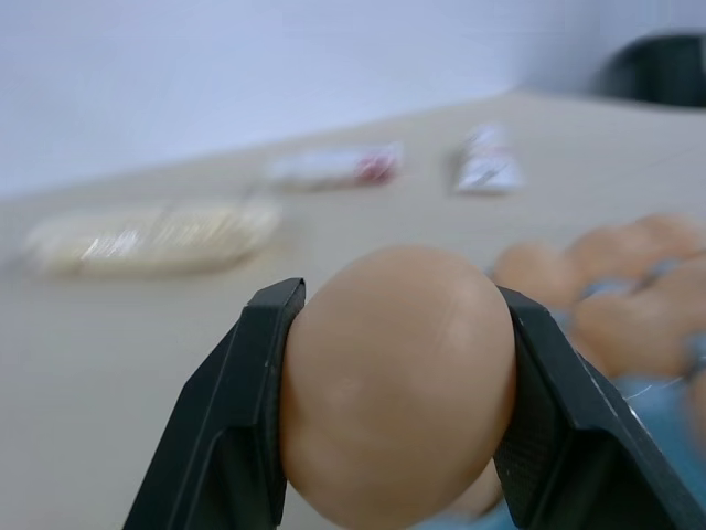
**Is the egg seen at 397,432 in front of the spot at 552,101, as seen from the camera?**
yes

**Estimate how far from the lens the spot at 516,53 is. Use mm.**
approx. 840 mm

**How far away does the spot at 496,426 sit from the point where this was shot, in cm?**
approx. 6.9 cm

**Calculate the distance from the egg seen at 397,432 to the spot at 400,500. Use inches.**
approx. 0.4 in

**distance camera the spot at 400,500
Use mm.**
approx. 63 mm

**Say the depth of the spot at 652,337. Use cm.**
approx. 16.0 cm

